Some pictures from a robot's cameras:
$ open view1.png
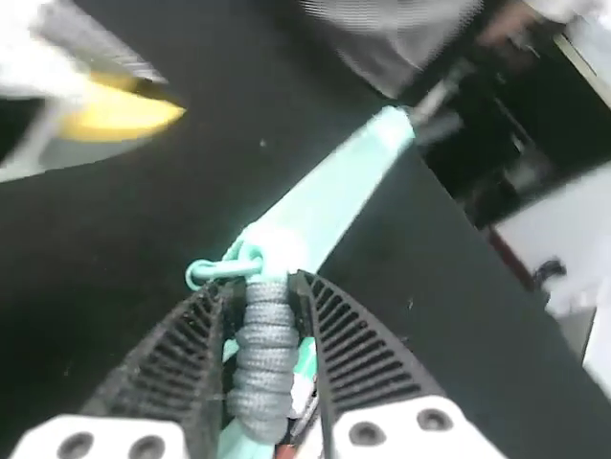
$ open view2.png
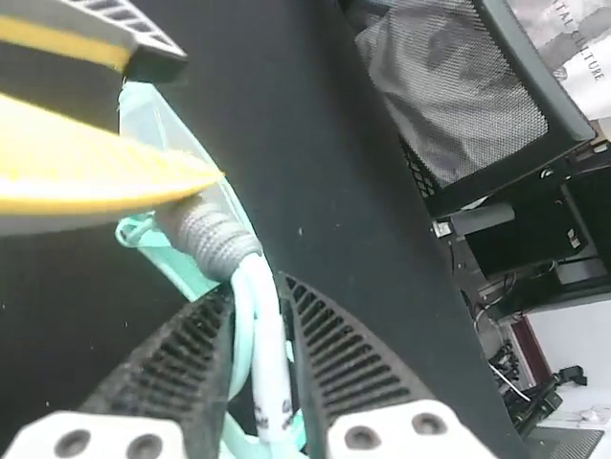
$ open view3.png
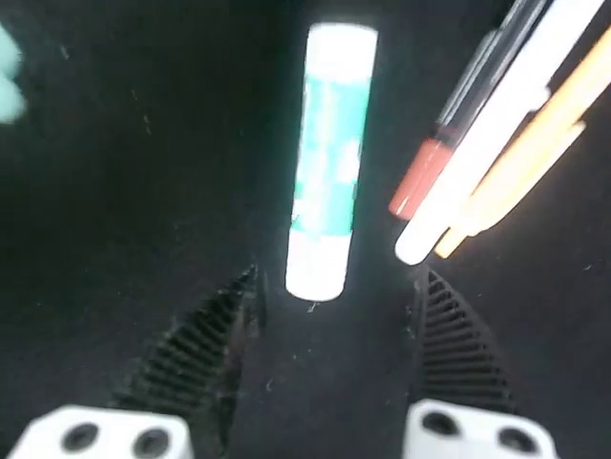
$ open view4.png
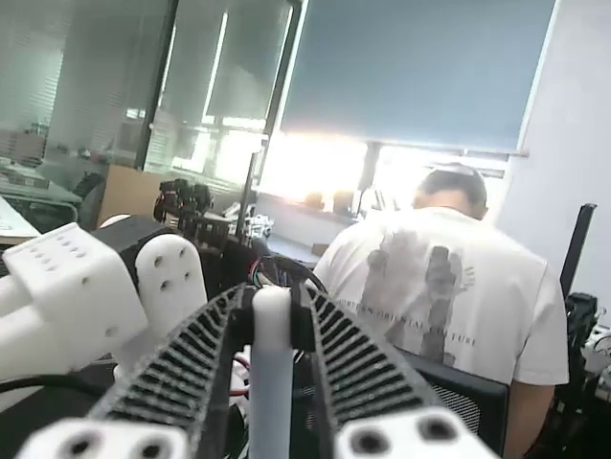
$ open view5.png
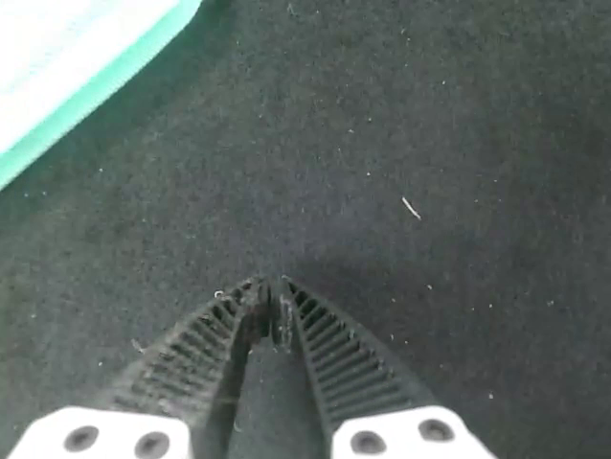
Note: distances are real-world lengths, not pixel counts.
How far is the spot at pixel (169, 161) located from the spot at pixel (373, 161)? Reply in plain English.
Straight line: 67 mm.
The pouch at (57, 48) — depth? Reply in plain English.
Roughly 144 mm.
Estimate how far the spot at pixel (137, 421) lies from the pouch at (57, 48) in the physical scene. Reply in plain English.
About 128 mm.
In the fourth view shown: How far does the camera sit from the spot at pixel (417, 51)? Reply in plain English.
I'd say 2351 mm.
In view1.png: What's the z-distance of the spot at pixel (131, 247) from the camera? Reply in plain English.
I'd say 279 mm.
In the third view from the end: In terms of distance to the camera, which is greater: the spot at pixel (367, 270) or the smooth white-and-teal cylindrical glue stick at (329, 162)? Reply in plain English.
The farther one is the spot at pixel (367, 270).
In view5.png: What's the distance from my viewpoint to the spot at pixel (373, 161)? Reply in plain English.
Roughly 143 mm.
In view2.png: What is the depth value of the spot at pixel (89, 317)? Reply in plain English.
It's 296 mm away.
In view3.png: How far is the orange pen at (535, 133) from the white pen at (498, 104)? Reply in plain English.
Roughly 18 mm.
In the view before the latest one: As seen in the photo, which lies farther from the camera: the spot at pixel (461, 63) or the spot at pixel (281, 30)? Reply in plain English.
The spot at pixel (281, 30) is further away.
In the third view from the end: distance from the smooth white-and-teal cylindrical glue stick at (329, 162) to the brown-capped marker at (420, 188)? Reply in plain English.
They're about 40 mm apart.
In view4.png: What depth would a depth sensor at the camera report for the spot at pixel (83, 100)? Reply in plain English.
Roughly 2504 mm from the viewpoint.
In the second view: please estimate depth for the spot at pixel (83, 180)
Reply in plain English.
Approximately 95 mm.
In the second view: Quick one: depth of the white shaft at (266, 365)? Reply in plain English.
The white shaft at (266, 365) sits about 106 mm away.
